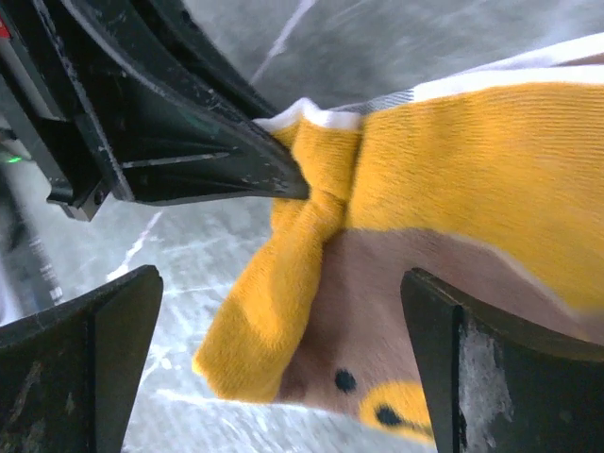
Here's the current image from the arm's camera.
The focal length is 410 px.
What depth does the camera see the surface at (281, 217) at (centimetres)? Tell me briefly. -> The surface at (281, 217) is at a depth of 18.4 centimetres.
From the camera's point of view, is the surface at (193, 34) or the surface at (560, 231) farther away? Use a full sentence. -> Of the pair the surface at (560, 231) and the surface at (193, 34), the one farther out is the surface at (193, 34).
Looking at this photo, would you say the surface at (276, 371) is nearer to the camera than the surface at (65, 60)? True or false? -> false
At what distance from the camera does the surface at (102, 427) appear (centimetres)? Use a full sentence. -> The surface at (102, 427) appears at a camera distance of 10.4 centimetres.
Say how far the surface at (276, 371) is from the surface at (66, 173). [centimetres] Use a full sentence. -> The segment joining the surface at (276, 371) and the surface at (66, 173) has a length of 11.0 centimetres.
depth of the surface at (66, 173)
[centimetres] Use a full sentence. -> The camera is separated from the surface at (66, 173) by 15.2 centimetres.
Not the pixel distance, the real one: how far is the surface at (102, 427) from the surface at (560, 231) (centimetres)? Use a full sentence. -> The actual distance between the surface at (102, 427) and the surface at (560, 231) is close to 14.1 centimetres.
